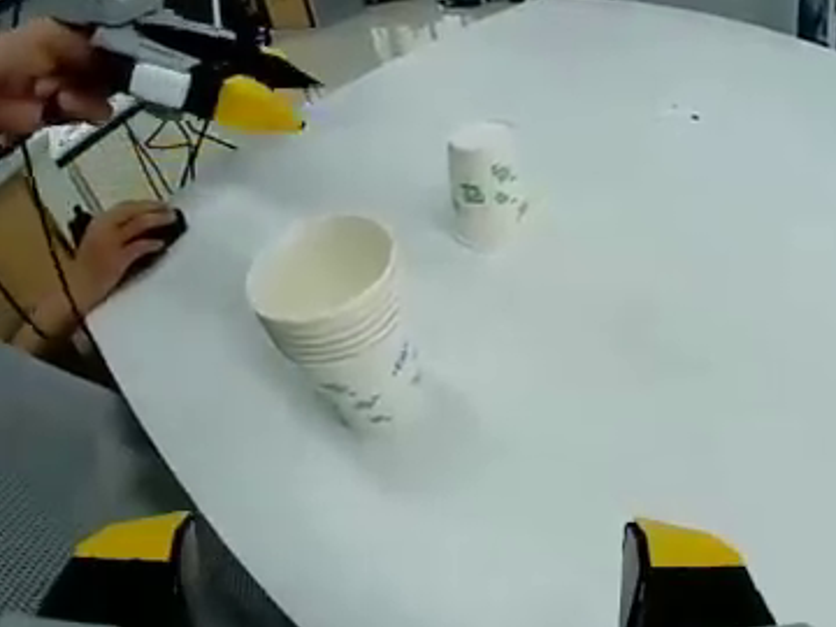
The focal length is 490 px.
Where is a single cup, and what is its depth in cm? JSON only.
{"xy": [481, 184], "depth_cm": 34.4}
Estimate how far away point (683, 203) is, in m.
0.37
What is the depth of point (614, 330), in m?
0.29
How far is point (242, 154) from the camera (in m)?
0.62
